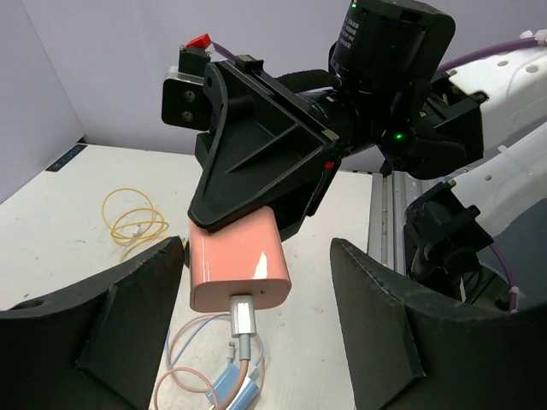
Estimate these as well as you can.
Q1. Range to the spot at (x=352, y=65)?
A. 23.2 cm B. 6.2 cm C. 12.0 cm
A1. A.

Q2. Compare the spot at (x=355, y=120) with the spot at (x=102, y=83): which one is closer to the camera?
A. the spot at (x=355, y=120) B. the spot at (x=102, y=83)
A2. A.

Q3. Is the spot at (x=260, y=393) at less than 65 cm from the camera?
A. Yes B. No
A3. A.

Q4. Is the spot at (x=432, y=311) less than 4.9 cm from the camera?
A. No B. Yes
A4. A.

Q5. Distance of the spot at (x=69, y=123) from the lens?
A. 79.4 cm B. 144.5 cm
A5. A.

